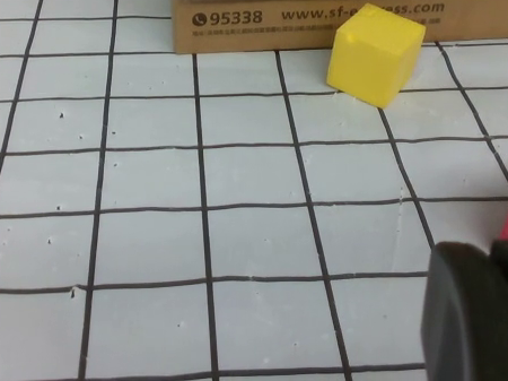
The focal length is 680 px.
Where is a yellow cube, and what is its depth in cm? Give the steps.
Pixel: (377, 46)
Endpoints: (356, 96), (390, 13)
Apparent size = sqrt((390 - 356)^2 + (96 - 13)^2) = 90 px
Real size: about 4.8 cm
Depth = focal length * real size / apparent size = 680 * 4.8 / 90 = 36.3 cm
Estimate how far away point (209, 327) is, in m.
0.267
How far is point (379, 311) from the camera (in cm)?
27.3
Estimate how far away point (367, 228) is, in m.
0.305
